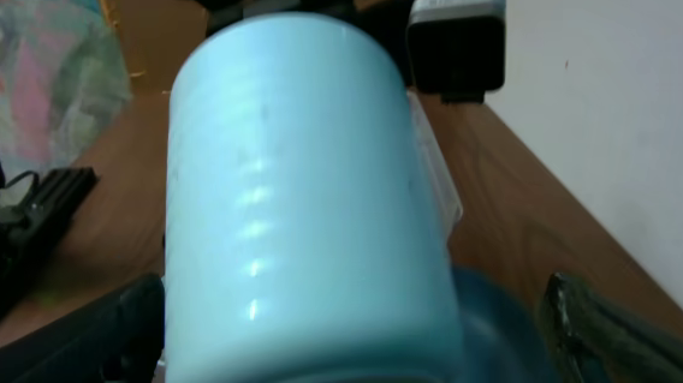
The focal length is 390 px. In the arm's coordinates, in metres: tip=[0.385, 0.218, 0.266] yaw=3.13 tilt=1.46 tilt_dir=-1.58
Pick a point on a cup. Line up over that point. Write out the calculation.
Cup: at (303, 191)
Where the gripper would land: below the picture
Gap right in the picture ~ -0.009 m
Gap up in the picture ~ 0.004 m
Picture right, in the arm's axes = (cos(yaw), sin(yaw)) = (cos(3.13), sin(3.13)) = (-1.000, 0.012)
Picture up, in the arm's axes = (-sin(yaw), cos(yaw)) = (-0.012, -1.000)
Move = gap right * picture right + gap up * picture up = -0.009 * (-1.000, 0.012) + 0.004 * (-0.012, -1.000) = (0.009, -0.004) m
Goal = tip + move = (0.385, 0.218) + (0.009, -0.004) = (0.394, 0.214) m
Distance to move = sqrt(0.009**2 + (-0.004)**2) = 0.010 m
Lined up to begin with (within 0.02 m)? 0.010 < 0.02, so yes
